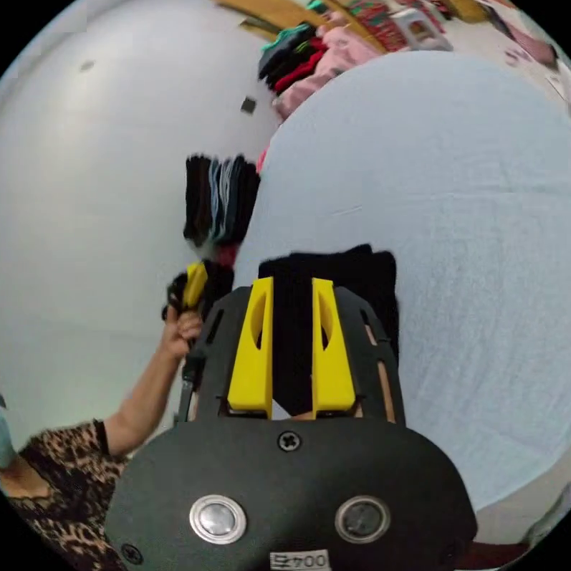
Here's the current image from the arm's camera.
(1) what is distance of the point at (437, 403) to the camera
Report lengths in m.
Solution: 0.160 m
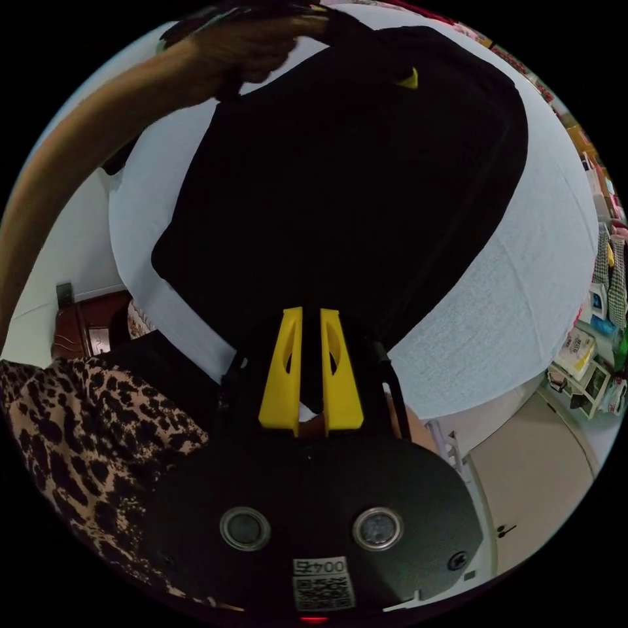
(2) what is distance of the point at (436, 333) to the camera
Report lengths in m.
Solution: 0.205 m
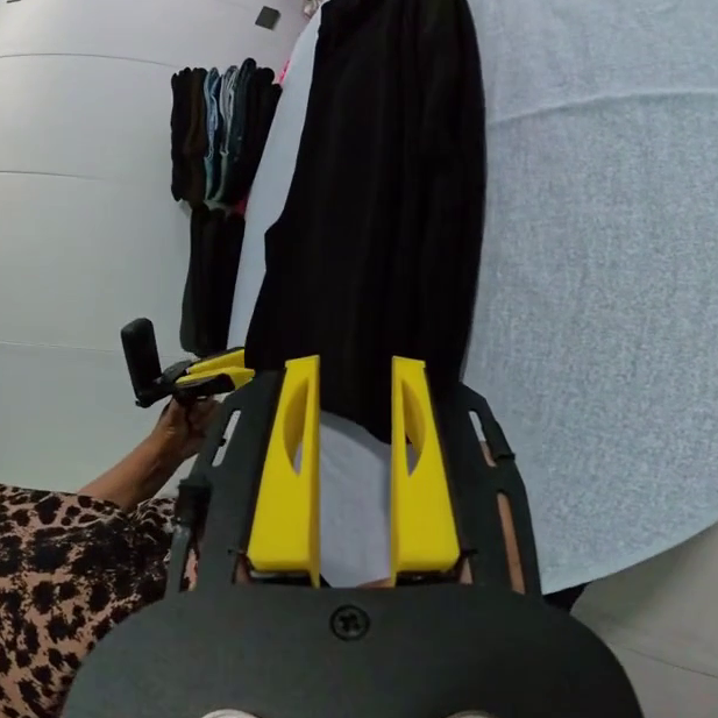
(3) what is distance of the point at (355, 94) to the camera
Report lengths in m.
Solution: 0.243 m
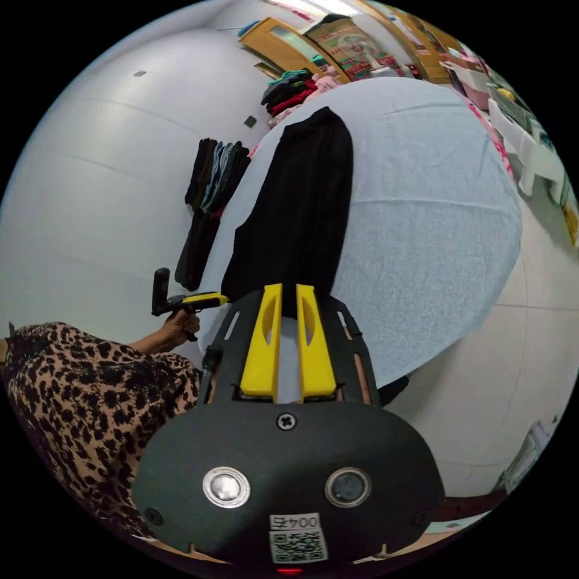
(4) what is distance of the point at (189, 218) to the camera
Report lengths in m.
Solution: 0.797 m
